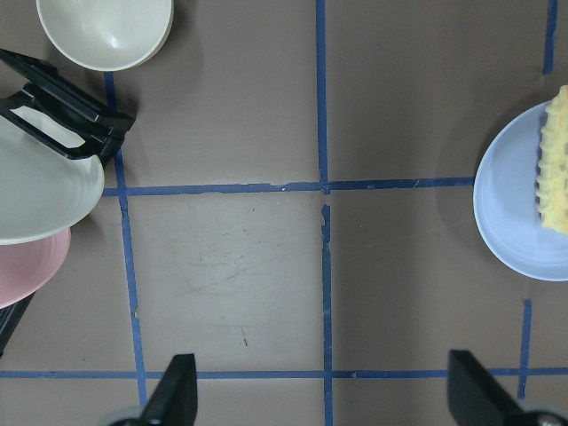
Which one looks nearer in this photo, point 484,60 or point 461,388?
point 461,388

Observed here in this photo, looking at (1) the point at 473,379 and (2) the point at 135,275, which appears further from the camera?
(2) the point at 135,275

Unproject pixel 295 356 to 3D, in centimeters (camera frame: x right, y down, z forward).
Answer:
(1.1, 17.8, 51.8)

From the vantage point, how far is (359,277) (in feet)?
1.628

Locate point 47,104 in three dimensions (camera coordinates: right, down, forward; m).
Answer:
(-0.262, -0.121, 0.451)

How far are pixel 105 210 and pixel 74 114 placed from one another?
0.376 feet

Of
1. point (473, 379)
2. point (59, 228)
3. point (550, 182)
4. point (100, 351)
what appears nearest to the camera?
point (473, 379)

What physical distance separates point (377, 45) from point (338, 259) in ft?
0.804

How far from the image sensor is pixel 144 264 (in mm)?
506

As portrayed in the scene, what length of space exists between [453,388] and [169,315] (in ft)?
1.419

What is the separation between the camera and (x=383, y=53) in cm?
44.9

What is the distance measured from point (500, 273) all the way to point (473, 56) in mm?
251

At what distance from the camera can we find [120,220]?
49.7cm

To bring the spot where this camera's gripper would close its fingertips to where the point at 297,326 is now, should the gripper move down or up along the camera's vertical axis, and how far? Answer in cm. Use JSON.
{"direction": "down", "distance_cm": 8.1}

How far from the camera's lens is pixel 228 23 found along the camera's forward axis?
0.451 m

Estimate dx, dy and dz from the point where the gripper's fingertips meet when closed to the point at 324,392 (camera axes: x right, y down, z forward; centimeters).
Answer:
(3.6, 17.0, 36.5)

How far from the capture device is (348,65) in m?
0.453

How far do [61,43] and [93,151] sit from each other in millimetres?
113

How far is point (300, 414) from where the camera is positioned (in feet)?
1.746

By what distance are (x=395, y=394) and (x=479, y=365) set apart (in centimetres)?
43.6

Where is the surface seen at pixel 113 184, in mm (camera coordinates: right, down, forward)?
(-206, -36, 489)

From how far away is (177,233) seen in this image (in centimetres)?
49.7

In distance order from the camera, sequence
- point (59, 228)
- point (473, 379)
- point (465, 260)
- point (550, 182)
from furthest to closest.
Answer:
point (465, 260) → point (550, 182) → point (59, 228) → point (473, 379)

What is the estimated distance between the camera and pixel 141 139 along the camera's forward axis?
47.8 centimetres

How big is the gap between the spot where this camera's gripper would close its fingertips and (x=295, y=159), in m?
0.336

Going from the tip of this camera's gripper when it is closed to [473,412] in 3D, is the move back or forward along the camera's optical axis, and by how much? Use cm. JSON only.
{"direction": "back", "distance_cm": 3.6}
